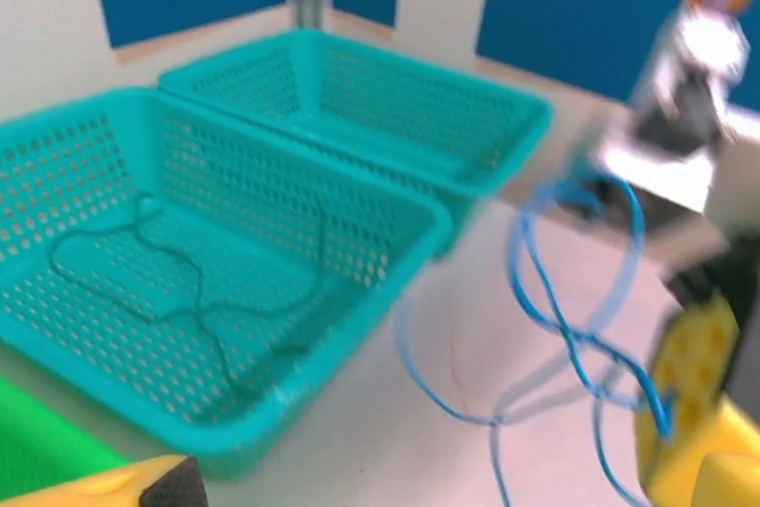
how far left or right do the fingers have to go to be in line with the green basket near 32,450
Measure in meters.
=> It's 0.193 m to the left.
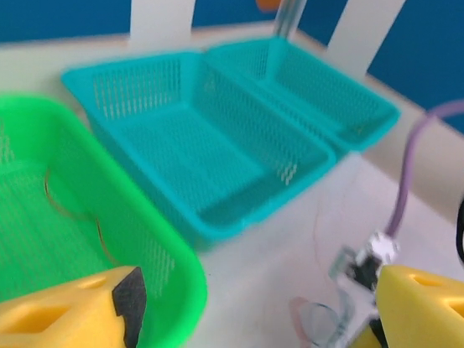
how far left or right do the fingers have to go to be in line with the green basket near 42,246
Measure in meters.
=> It's 0.247 m to the left.
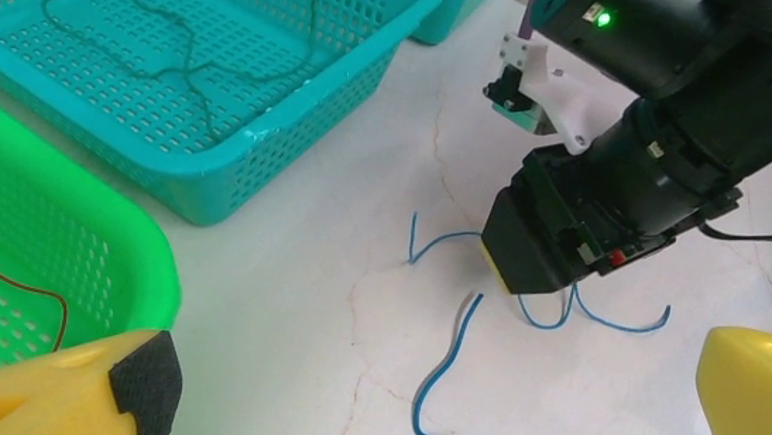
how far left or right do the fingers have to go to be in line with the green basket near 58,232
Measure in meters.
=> It's 0.182 m to the left.
